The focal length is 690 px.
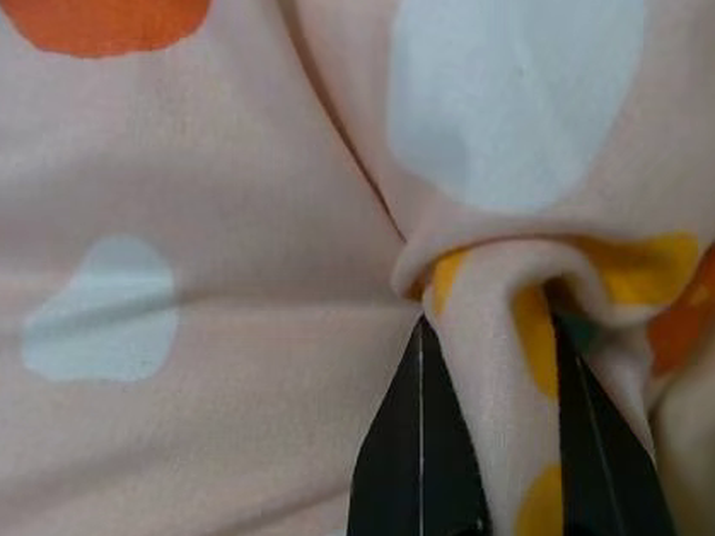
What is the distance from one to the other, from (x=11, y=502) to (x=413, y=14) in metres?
0.089

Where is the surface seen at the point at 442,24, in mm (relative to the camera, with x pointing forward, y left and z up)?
(73, -9, 26)

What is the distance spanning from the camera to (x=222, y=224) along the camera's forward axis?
0.099m

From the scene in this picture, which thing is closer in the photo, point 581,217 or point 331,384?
point 581,217

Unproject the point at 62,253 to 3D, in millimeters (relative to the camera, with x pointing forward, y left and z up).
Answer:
(107, 44, 2)

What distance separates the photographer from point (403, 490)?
6.9 centimetres

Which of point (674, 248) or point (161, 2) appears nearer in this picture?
point (674, 248)

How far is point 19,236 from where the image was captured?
109mm

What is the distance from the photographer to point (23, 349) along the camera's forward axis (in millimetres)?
110

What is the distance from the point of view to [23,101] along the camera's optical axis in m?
0.105

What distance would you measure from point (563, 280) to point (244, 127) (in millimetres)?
49

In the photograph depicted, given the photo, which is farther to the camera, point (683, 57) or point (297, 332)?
point (297, 332)

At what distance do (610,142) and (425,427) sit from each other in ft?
0.116

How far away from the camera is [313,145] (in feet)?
0.311

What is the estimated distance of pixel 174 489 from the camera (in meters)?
0.099

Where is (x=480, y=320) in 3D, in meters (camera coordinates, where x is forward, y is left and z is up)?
(0.070, -0.013, -0.005)

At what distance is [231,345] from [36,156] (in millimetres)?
39

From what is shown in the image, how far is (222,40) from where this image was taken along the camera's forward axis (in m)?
0.095

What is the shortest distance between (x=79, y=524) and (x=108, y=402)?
0.017m

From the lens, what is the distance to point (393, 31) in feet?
0.252
